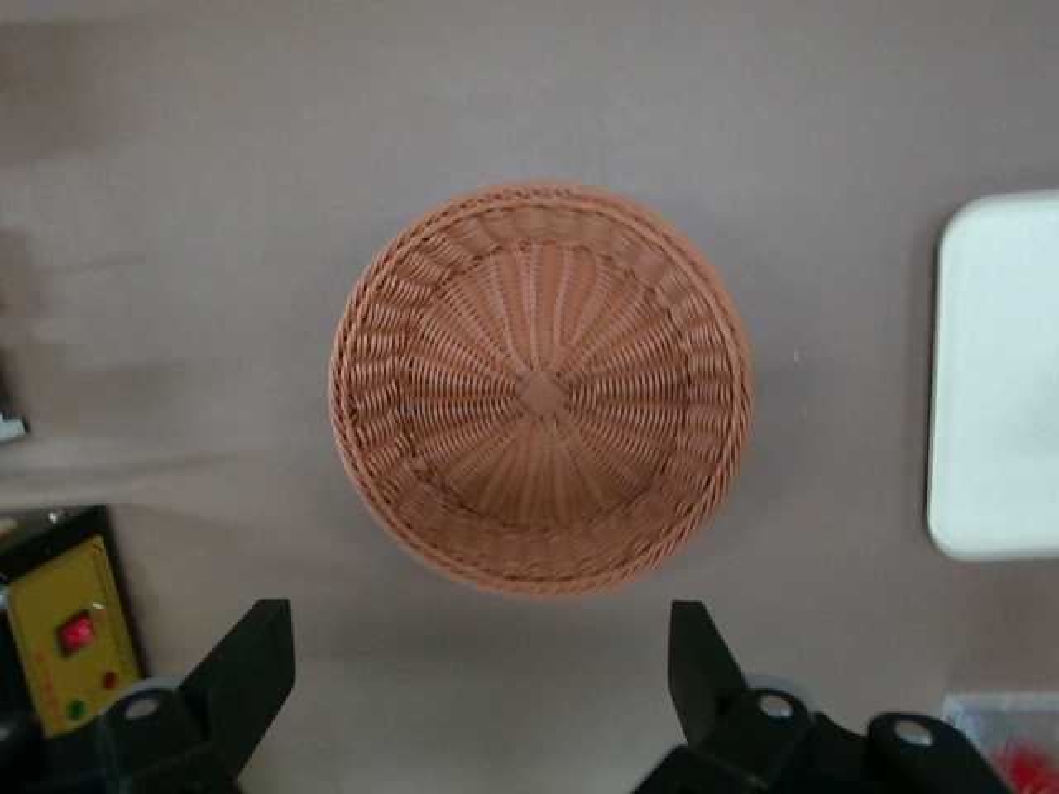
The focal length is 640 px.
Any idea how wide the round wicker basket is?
29.0 cm.
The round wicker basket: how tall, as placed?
5.8 cm.
